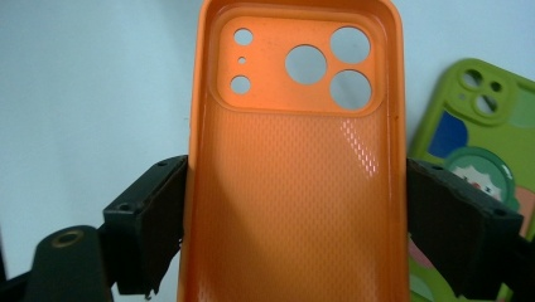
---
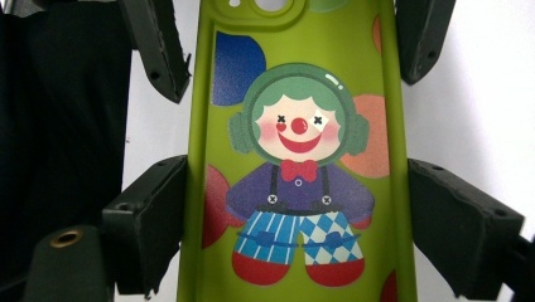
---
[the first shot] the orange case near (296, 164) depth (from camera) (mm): 89
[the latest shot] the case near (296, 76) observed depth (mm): 87
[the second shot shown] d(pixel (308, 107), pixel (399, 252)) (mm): 49
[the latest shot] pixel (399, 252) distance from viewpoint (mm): 77
